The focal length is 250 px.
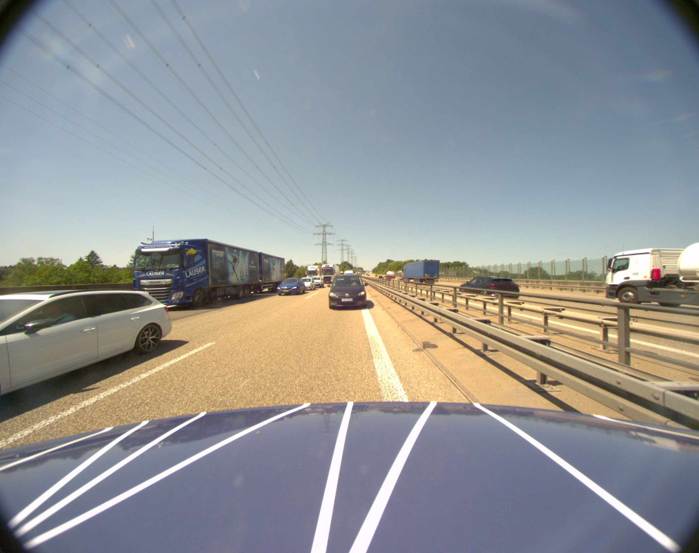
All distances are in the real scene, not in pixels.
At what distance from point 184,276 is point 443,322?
12.7 meters

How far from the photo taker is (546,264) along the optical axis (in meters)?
30.8

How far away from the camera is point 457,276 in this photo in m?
57.3

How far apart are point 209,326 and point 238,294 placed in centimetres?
982

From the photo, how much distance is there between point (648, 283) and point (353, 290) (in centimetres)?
1526

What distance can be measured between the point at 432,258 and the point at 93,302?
117 ft

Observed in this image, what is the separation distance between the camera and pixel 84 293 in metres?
15.4

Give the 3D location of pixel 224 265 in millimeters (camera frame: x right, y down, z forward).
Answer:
(-8370, -944, 16310)

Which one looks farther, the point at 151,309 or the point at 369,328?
the point at 369,328

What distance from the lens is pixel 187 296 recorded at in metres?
12.6

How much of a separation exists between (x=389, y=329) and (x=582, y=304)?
14.6m

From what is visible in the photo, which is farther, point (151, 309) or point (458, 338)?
point (151, 309)

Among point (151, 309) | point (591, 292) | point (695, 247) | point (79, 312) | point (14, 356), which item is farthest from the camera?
point (591, 292)

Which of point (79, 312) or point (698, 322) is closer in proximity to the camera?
point (79, 312)

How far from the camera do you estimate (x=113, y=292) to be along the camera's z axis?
1723cm

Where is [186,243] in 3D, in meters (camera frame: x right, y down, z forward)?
(-8.84, -1.91, 13.18)

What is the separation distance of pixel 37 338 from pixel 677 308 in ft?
69.3

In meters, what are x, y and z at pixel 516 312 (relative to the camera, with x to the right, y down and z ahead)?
(4.40, 0.87, 6.51)

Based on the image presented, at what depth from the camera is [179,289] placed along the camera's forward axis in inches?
479

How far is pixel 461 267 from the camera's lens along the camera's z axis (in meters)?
55.1

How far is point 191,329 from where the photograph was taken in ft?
27.5

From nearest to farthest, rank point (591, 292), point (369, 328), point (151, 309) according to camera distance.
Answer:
1. point (151, 309)
2. point (369, 328)
3. point (591, 292)

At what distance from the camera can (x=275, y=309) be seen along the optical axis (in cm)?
1269
